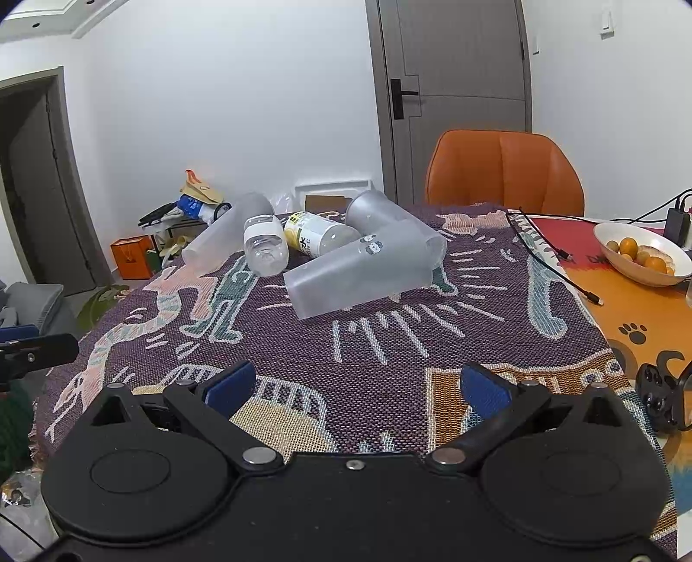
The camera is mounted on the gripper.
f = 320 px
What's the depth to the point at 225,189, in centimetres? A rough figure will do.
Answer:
About 188 cm.
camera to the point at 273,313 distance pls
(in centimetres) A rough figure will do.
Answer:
About 36 cm.
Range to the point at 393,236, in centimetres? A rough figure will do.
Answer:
About 33 cm.
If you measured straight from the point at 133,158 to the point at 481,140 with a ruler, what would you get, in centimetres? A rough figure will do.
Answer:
About 225 cm.
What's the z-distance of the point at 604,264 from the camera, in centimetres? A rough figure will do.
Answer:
About 39 cm.
